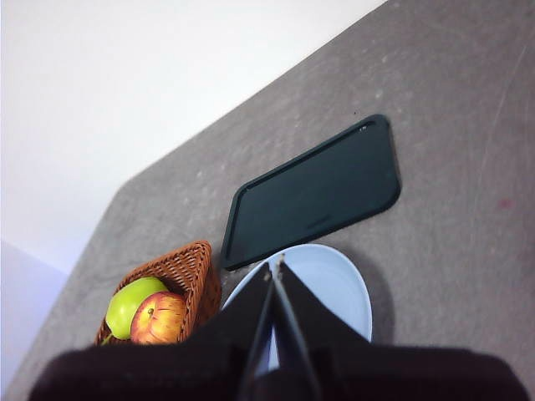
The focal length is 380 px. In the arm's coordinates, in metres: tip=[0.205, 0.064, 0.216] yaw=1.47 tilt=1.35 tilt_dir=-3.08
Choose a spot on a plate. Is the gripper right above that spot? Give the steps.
Plate: at (334, 288)
Spot straight below the gripper: below the picture
Gap right in the picture ~ -0.070 m
Gap up in the picture ~ 0.163 m
Picture right, in the arm's axes = (cos(yaw), sin(yaw)) = (cos(1.47), sin(1.47)) = (0.101, 0.995)
Picture up, in the arm's axes = (-sin(yaw), cos(yaw)) = (-0.995, 0.101)
Move = gap right * picture right + gap up * picture up = -0.070 * (0.101, 0.995) + 0.163 * (-0.995, 0.101) = (-0.169, -0.053) m
New position = tip + move = (0.205, 0.064) + (-0.169, -0.053) = (0.036, 0.011) m
Distance to move = sqrt((-0.169)**2 + (-0.053)**2) = 0.177 m
Lined up (within 0.02 m)? 0.177 >= 0.02, so no
